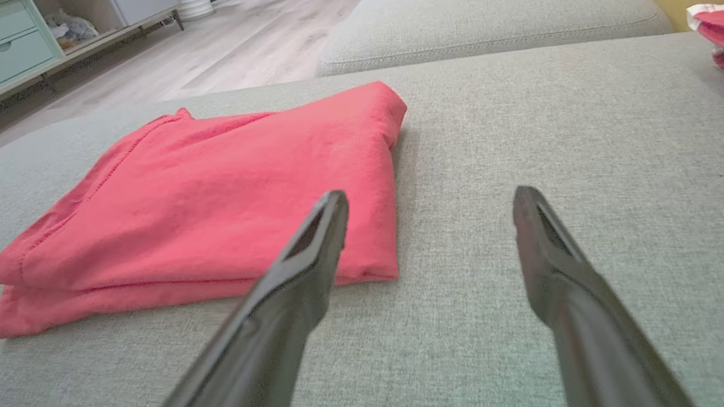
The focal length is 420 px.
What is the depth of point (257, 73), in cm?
175.0
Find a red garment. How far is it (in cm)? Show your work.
Location: (211, 195)
Edges: (19, 234), (395, 177)
Span in pixels = sqrt((395 - 19)**2 + (234 - 177)**2) = 380 px
Real span ~ 20.6 cm
Depth = focal length * real span / span in pixels = 420 * 20.6 / 380 = 22.8 cm
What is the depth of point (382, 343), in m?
0.175
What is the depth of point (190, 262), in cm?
20.0
